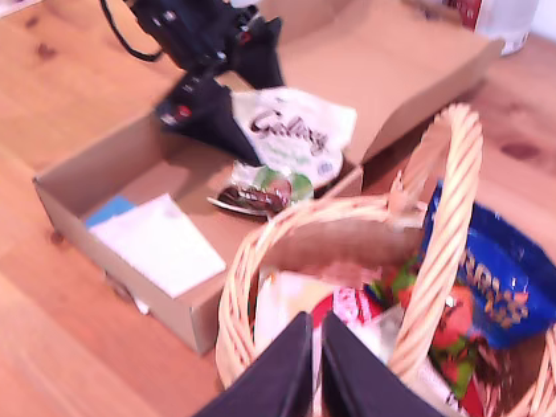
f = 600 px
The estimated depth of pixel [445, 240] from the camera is 9.3 inches.
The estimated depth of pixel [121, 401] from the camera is 17.9 inches.
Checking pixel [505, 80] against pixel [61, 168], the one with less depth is pixel [61, 168].
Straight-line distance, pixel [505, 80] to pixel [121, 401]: 22.1 inches.
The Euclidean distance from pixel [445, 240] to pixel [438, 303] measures 1.0 inches.
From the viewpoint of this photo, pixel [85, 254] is 21.5 inches away.
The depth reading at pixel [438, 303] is 9.2 inches.
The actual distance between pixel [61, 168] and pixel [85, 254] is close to 3.1 inches.
